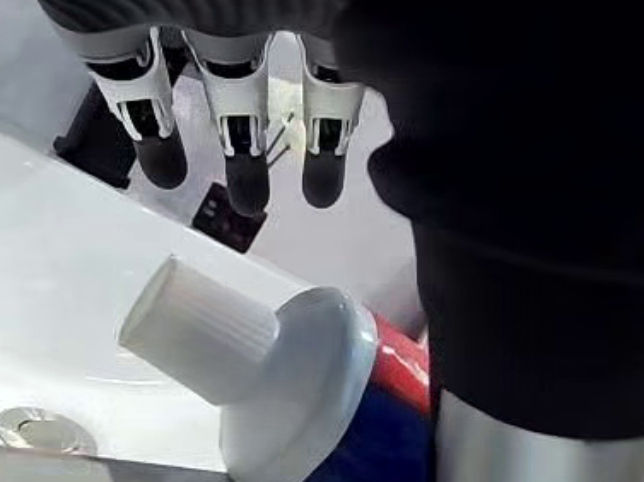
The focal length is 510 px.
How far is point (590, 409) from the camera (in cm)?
6.1
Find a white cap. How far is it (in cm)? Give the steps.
Position in the image: (222, 334)
Edges: (139, 298), (259, 367)
Span in the image = √((259 - 139)² + (367 - 298)²) = 138 px
Real span ≈ 3.1 cm
Depth = focal length · real span / span in the image = 510 · 3.1 / 138 = 11.5 cm
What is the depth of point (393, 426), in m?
0.104
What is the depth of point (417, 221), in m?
0.062
